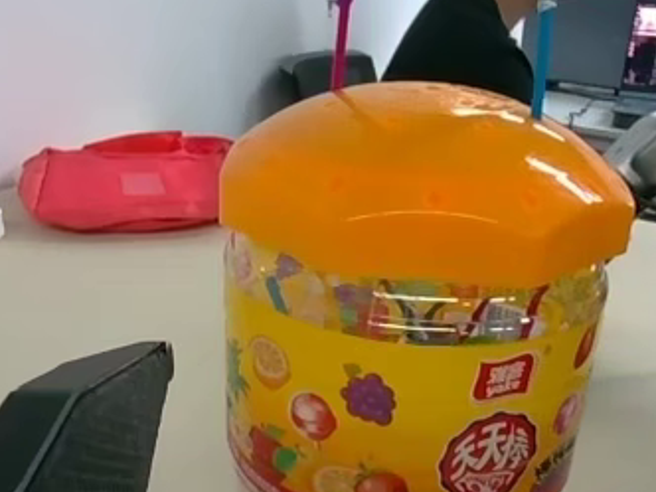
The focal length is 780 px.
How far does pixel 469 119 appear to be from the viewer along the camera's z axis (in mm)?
232

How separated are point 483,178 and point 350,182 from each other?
0.117 feet

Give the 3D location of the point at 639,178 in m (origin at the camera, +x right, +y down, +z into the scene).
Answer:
(0.199, -0.043, 0.492)

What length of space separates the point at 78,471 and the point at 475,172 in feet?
0.523

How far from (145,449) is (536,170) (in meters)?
0.153

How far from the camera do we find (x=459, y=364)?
8.44 inches

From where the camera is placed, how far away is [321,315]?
8.73 inches

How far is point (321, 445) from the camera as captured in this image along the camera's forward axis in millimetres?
235

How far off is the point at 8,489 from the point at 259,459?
0.659 ft

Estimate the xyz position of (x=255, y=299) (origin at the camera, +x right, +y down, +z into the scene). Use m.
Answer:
(-0.022, 0.017, 0.238)

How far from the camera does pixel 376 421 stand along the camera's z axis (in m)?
0.224

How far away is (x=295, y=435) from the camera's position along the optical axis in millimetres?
240

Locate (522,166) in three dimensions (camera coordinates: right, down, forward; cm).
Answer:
(5.4, -2.2, 21.5)

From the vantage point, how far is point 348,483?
0.235m

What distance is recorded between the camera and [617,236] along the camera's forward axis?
22.2 centimetres

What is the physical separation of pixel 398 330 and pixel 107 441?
14.2cm

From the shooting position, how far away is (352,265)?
212 mm

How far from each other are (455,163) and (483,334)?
0.048m
